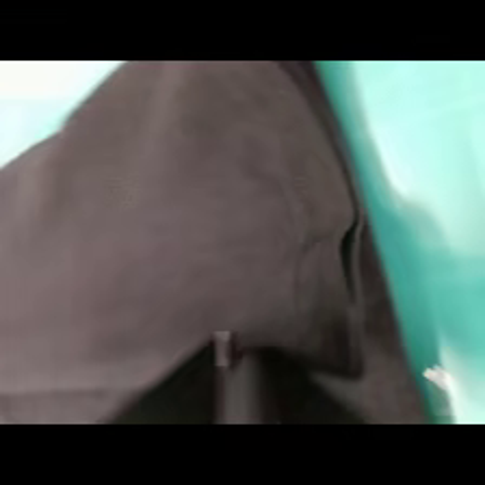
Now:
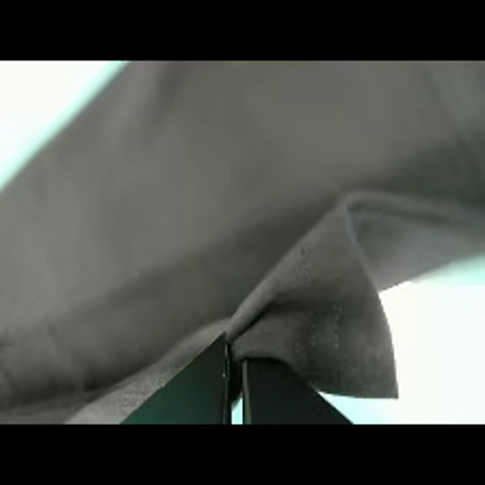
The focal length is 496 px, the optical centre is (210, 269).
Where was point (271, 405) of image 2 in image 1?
on the gripper
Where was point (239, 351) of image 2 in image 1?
on the gripper
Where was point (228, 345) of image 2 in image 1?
on the gripper
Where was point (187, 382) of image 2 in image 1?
on the gripper
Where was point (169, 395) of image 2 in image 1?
on the gripper
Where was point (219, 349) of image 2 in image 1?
on the gripper
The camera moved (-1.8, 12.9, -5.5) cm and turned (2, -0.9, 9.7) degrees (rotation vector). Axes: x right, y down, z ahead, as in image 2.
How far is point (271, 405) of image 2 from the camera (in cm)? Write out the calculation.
Same point in image 1: it moves with the camera, so can't triangulate
Depth ~ 11.1 cm
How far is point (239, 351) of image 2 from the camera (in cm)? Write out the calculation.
Same point in image 1: it moves with the camera, so can't triangulate
Depth ~ 14.9 cm
